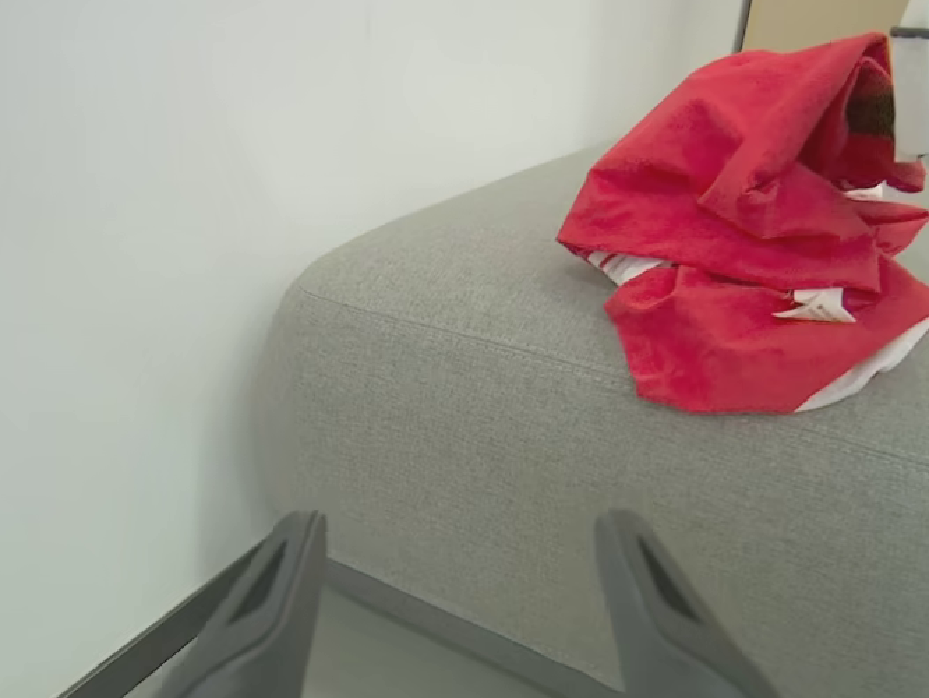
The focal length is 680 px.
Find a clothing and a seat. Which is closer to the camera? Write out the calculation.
Clothing: at (739, 257), depth ≈ 35.3 cm
Seat: at (487, 372), depth ≈ 42.0 cm
Comparison: 35.3 < 42.0
Closer: clothing
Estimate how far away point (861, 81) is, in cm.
31.8
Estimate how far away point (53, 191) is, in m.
0.39
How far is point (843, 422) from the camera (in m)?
0.34
